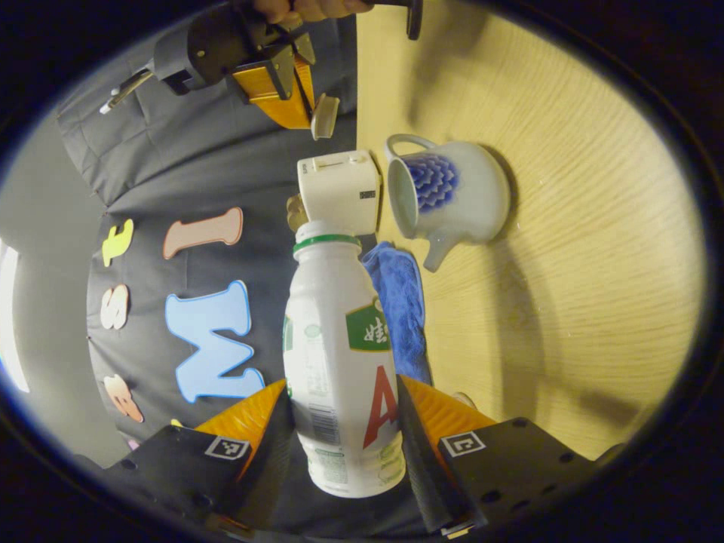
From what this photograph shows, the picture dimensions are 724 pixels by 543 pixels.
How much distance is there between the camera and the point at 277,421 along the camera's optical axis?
83mm

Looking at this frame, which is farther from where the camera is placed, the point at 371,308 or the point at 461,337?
the point at 461,337

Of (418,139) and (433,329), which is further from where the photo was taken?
(433,329)

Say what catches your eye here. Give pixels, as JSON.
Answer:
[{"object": "table", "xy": [572, 249]}, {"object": "water bottle", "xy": [338, 354]}, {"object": "teapot lid", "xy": [324, 116]}]

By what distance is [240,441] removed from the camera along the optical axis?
0.187 ft

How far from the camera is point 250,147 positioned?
2.522ft

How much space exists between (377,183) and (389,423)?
45.2cm

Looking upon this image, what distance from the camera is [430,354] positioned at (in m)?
0.374

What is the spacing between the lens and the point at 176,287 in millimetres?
618

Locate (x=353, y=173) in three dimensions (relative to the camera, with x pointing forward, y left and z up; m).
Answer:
(0.439, 0.014, 0.219)

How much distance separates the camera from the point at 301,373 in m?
0.097

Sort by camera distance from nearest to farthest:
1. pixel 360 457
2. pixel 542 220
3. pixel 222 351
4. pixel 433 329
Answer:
1. pixel 360 457
2. pixel 542 220
3. pixel 433 329
4. pixel 222 351

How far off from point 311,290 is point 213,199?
0.849 metres

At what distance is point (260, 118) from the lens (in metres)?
0.728

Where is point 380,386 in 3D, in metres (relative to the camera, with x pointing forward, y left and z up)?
(0.097, -0.009, -0.058)

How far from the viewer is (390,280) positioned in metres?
0.496

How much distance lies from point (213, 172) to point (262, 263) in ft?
1.796

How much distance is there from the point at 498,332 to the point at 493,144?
17.6 cm
